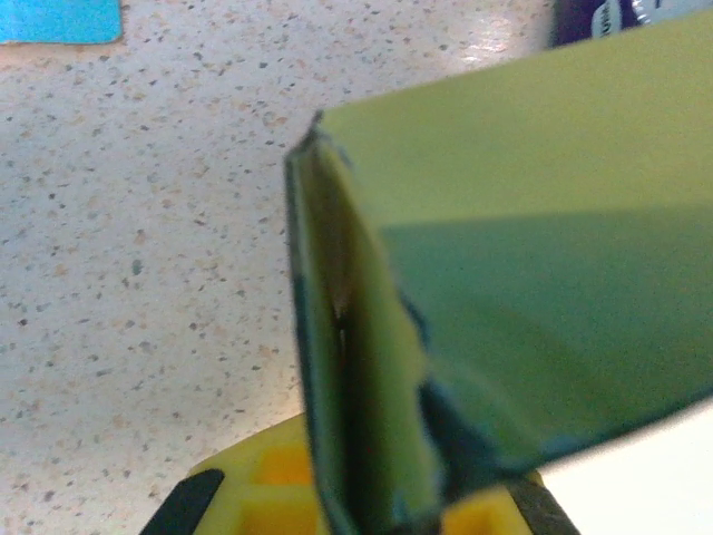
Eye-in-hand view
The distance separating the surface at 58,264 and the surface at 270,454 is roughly 127mm.
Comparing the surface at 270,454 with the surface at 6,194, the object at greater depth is the surface at 6,194.
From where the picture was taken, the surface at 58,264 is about 152mm away.
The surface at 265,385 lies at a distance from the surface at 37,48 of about 156mm.
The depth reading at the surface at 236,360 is 150mm.
